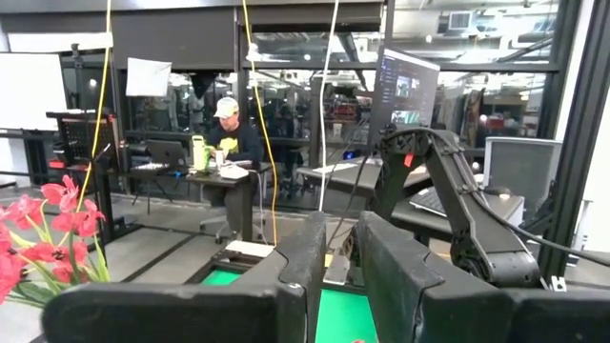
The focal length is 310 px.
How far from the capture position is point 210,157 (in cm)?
251.6

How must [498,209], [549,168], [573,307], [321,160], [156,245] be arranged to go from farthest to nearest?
[156,245]
[549,168]
[321,160]
[498,209]
[573,307]

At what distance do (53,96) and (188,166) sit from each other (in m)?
2.297

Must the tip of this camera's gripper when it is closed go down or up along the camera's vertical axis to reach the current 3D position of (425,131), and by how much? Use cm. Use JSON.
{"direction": "up", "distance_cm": 8.3}

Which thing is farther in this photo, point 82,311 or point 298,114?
point 298,114

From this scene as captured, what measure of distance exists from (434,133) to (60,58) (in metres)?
4.346

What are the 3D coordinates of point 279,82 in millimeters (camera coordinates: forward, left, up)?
(3510, 317, 1050)

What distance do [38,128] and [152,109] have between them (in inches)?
49.40

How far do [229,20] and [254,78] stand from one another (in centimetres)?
67.7

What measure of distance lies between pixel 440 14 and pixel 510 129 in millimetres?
1464

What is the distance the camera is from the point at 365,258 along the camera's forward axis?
89mm

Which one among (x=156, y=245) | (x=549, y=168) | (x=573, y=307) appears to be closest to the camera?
(x=573, y=307)

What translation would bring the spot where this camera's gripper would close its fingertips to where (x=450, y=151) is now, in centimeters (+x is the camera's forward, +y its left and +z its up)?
(32.2, -19.0, 5.2)

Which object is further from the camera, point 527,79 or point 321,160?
point 527,79

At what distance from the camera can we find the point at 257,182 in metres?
2.584

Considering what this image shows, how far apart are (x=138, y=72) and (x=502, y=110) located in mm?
3947

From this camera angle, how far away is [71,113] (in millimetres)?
2161

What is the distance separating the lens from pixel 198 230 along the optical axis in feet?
10.176

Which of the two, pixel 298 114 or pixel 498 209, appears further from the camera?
pixel 298 114

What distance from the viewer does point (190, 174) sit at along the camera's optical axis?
2248 millimetres

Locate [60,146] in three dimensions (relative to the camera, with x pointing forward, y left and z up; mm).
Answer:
(2256, 1822, 211)

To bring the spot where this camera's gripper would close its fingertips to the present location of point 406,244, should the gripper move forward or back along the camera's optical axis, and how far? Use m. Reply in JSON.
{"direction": "back", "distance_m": 0.030}

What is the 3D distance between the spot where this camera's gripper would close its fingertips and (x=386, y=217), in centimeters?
51.9

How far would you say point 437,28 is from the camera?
3357 mm

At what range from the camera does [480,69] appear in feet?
10.778

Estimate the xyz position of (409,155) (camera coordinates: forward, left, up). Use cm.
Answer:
(51.1, -16.8, 3.2)

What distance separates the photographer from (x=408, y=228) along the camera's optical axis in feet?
3.450
